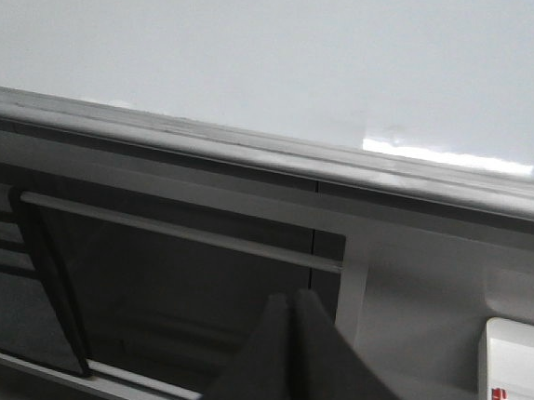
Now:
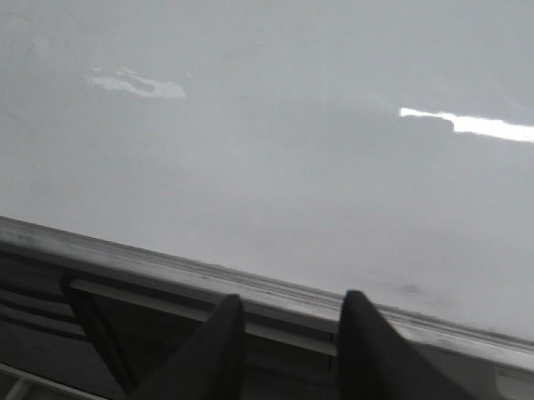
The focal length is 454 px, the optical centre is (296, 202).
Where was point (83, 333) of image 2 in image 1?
[31, 266]
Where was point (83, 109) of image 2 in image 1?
out of view
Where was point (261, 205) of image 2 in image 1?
[234, 45]
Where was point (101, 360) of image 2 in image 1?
[50, 306]
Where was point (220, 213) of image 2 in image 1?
[188, 57]
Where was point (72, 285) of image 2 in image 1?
[22, 197]
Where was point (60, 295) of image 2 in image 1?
[7, 211]
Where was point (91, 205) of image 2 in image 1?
[46, 57]
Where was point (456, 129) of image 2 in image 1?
out of view
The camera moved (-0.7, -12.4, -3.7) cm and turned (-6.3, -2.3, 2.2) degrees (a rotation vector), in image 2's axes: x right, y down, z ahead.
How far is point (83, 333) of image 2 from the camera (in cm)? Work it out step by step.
Match in image 1: (31, 266)
Lens distortion: small
Without the rotation = (31, 266) rotated by (6.3, 2.3, -2.2) degrees = (59, 224)
Shift in y = 224 - 333 = -109 px
Pixels from centre = 224 - 202 = 22 px
Depth = (focal length * move down - pixels from centre * move ahead) / shift = (454 * (-12.4) - 22 * (-3.7)) / (-109) = (-5629.6 - (-81.4)) / (-109) = -5548.2 / (-109) = 50.9 cm
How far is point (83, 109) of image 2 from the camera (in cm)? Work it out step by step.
Match in image 1: out of view, so can't triangulate
Estimated depth ≈ 32.4 cm
